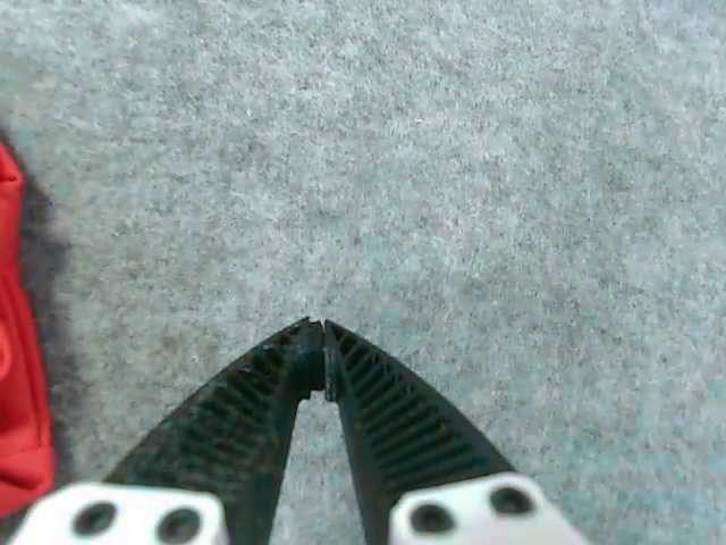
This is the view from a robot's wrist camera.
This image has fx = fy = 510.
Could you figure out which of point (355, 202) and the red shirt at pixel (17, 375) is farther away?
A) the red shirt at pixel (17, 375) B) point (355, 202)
B)
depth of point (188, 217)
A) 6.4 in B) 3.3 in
A)
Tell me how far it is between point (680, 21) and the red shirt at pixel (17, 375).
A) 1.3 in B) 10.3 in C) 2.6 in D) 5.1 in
B)
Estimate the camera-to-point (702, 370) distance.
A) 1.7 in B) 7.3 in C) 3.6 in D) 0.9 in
B)
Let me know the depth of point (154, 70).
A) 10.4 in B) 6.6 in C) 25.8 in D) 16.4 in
B)
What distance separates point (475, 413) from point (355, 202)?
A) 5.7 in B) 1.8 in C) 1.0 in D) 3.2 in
D)
